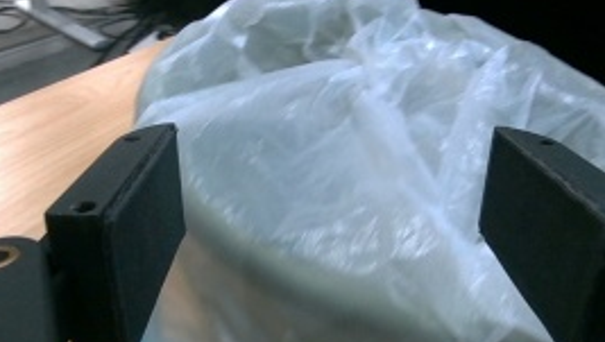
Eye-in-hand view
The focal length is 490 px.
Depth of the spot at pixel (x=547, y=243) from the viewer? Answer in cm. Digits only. 9
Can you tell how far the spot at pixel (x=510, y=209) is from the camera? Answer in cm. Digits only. 10
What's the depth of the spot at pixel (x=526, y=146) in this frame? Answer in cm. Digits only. 10
